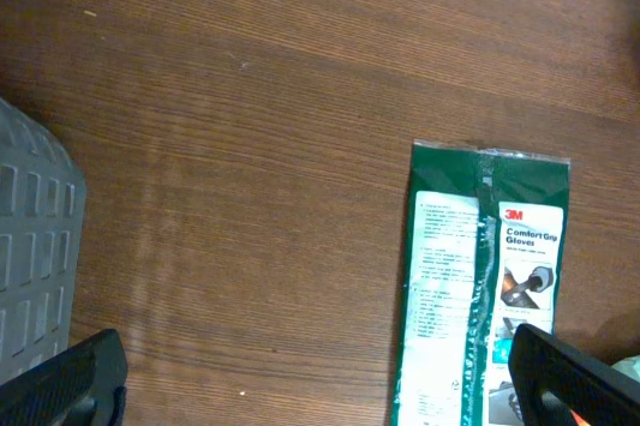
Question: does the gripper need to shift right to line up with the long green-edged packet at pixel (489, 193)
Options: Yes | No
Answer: Yes

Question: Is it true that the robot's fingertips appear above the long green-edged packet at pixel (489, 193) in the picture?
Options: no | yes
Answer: no

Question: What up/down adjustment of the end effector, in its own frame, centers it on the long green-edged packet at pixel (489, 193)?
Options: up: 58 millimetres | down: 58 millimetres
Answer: down: 58 millimetres

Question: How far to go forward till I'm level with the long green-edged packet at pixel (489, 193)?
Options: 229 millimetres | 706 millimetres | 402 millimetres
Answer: 229 millimetres

